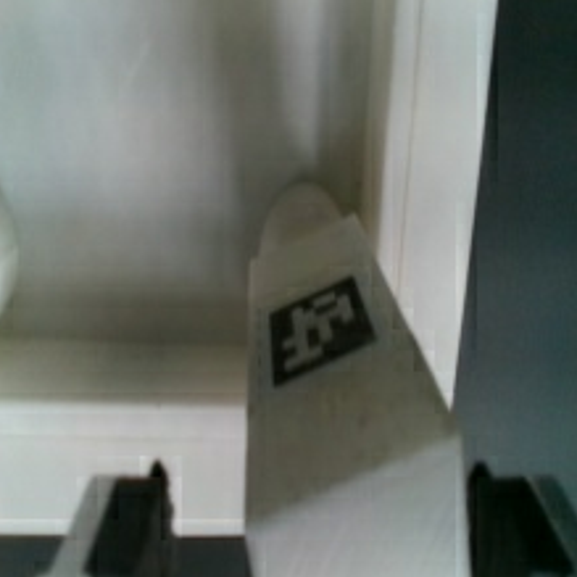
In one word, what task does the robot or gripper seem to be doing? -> Assembly
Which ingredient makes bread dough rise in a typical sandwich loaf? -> Yeast
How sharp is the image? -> Rather soft and blurry
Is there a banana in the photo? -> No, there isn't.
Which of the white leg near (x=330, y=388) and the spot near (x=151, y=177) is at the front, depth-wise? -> white leg
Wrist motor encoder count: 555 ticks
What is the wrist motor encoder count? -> The wrist motor encoder count is 555 ticks.
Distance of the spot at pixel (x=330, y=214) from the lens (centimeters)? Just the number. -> 12.9
